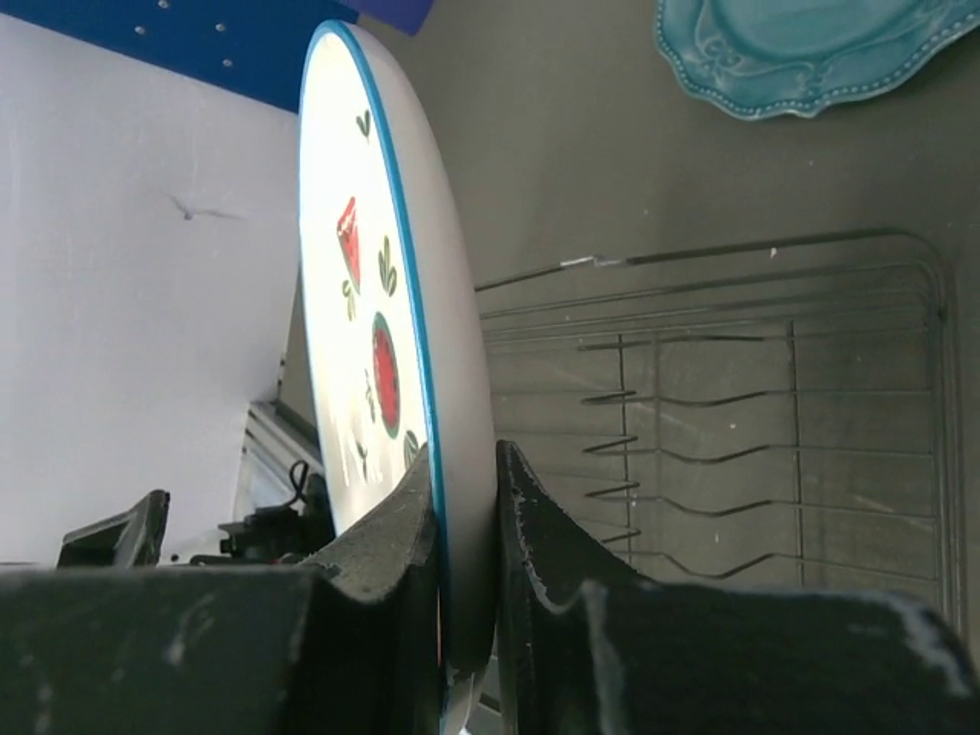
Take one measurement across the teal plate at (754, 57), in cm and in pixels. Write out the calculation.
True span ≈ 13.9 cm
Edge pixels: (668, 59), (928, 59)
Span in the image = 928 − 668 = 260 px
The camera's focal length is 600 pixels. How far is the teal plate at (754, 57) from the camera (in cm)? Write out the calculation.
Distance from the camera = focal length × true span ÷ span in the image = 600 × 13.9 ÷ 260 = 32.1 cm
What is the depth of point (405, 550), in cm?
8.2
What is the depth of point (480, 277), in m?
0.529
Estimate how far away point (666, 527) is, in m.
0.400
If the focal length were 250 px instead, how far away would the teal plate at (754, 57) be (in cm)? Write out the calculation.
Distance from the camera = focal length × true span ÷ span in the image = 250 × 13.9 ÷ 260 = 13.4 cm
